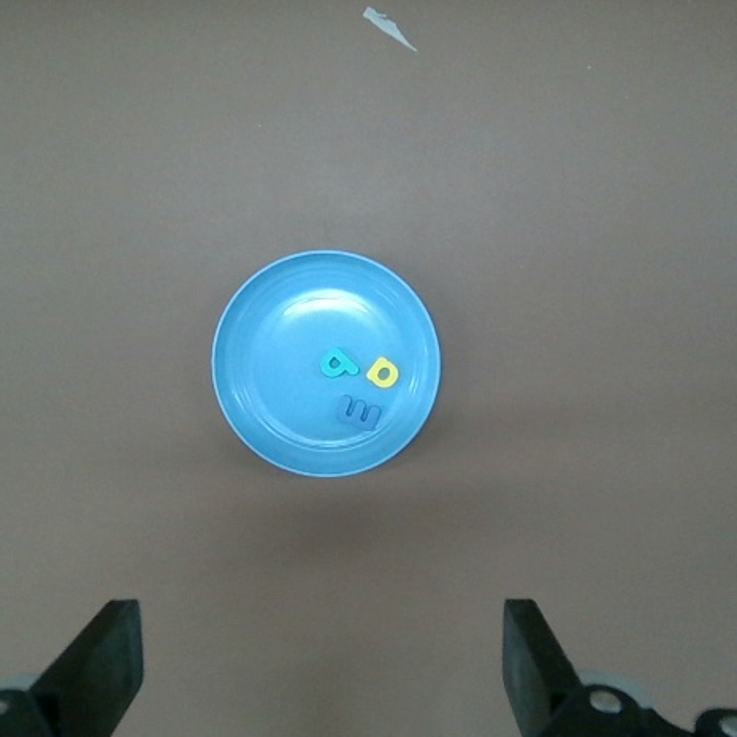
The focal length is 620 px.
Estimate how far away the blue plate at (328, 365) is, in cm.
54.0
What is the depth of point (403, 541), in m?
0.579
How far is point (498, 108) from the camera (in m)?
0.526
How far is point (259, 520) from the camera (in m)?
0.577
